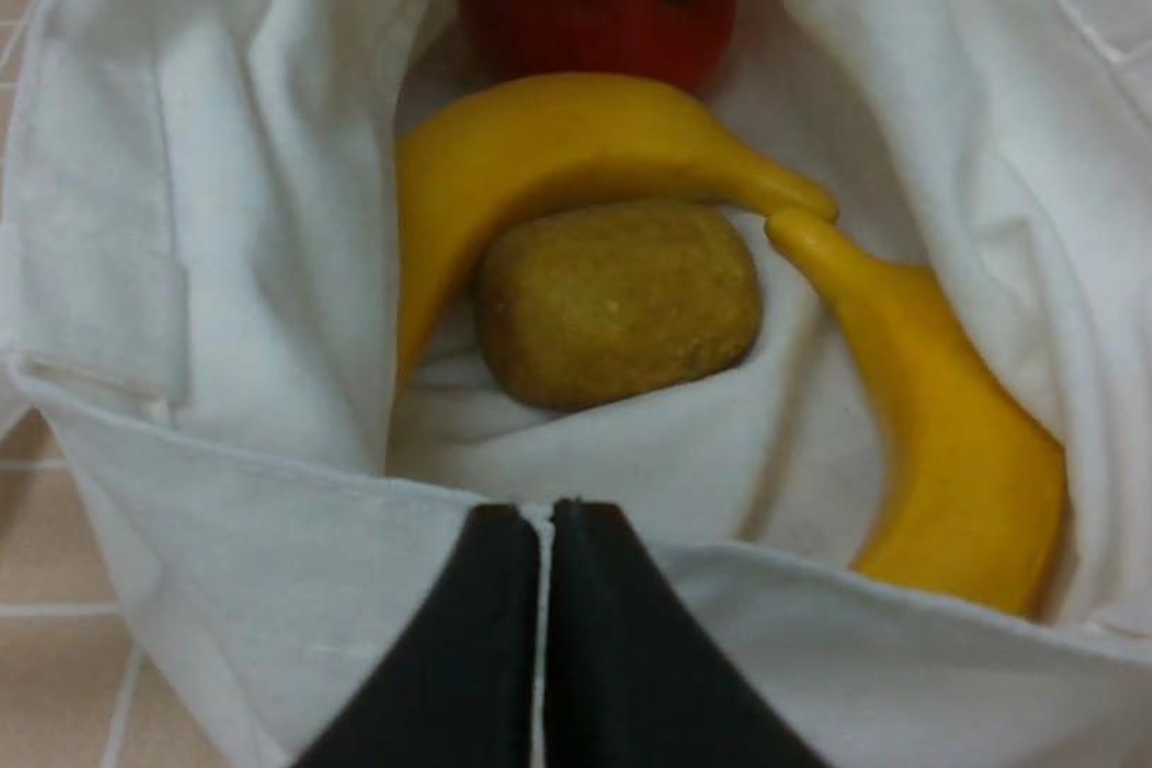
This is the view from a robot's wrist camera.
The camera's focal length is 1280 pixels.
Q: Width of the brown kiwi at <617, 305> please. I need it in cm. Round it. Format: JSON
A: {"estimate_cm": 5}
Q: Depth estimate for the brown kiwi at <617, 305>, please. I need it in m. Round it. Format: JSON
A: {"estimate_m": 0.29}
